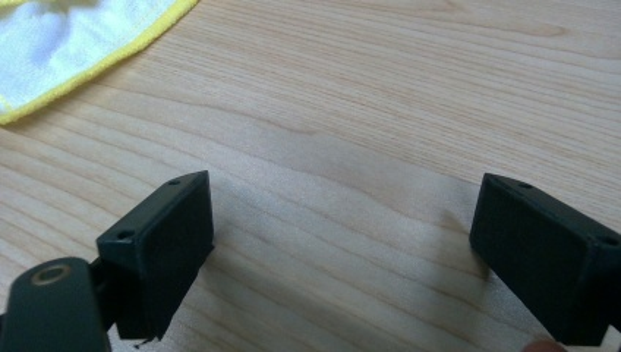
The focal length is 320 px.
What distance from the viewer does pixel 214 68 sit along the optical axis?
0.13 metres

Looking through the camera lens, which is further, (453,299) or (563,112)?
(563,112)

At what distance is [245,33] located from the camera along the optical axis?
144mm

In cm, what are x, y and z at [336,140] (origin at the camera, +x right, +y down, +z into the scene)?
(1.0, -1.4, 11.8)

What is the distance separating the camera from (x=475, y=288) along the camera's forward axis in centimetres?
9.4

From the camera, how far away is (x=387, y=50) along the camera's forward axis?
0.14m

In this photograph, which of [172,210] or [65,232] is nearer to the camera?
[172,210]

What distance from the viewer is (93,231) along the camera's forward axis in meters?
0.10

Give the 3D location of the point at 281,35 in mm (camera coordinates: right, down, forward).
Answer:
(-12, -64, 143)

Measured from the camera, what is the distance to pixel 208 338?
88 mm

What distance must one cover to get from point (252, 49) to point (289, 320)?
11.0 cm

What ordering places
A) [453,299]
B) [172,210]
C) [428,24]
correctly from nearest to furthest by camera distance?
1. [172,210]
2. [453,299]
3. [428,24]

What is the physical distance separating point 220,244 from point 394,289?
2.17 inches

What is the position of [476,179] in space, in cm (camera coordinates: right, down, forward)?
(5.8, 0.1, 11.0)

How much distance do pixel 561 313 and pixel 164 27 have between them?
0.561 ft

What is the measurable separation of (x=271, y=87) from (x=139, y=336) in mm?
97

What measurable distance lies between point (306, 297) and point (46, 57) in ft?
0.46

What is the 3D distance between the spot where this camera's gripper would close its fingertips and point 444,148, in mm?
45

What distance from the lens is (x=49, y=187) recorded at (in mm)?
109

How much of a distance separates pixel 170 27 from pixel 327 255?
12.6cm

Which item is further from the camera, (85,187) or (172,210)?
(85,187)

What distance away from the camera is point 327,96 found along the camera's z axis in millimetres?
127

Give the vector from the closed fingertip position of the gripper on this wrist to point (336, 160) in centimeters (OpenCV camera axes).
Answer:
(0.1, -1.4, 0.2)

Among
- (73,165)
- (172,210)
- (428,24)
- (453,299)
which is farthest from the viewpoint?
(428,24)

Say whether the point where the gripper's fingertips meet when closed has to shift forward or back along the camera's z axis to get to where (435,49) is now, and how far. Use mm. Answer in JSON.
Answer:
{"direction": "forward", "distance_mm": 27}

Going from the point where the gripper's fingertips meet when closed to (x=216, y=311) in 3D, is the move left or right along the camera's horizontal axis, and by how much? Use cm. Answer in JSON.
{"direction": "left", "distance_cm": 3.6}

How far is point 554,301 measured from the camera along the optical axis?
65 mm
